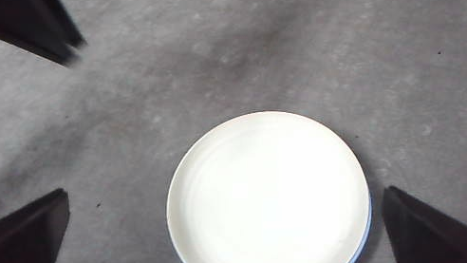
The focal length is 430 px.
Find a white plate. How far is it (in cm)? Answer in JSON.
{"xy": [267, 204], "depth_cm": 45.3}
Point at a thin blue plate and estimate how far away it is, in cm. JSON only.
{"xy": [360, 249], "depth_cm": 38.6}
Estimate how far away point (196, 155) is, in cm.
50.2
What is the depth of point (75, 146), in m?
0.584
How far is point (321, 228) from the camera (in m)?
0.422
